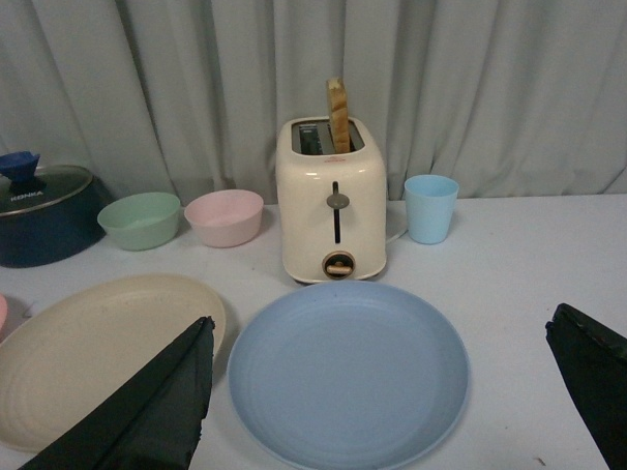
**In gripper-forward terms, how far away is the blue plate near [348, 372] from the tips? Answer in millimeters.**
202 mm forward.

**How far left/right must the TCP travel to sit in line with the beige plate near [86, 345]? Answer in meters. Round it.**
Around 0.27 m left.

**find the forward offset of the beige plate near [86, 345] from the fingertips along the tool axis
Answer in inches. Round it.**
9 in.

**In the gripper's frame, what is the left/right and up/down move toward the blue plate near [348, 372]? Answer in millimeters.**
Move 7 mm right and 255 mm down.

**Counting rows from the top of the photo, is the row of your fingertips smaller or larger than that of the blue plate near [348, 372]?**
The row number is smaller for the fingertips.

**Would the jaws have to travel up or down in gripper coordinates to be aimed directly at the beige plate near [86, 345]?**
Go down.

